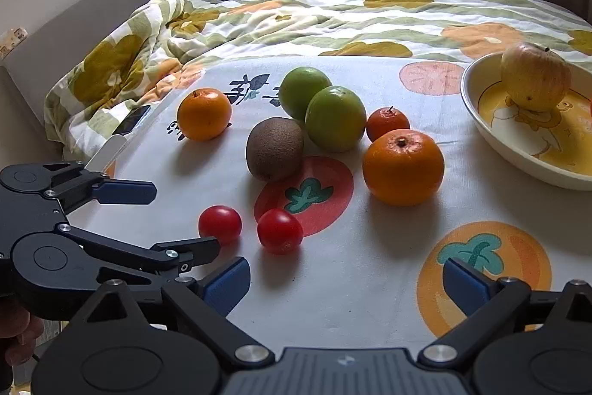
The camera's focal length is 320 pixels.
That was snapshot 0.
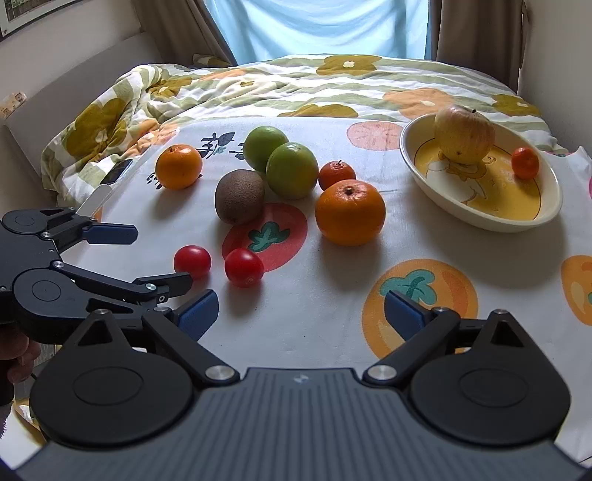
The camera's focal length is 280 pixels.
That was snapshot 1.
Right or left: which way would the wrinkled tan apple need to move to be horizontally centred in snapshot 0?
left
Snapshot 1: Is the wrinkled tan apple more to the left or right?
right
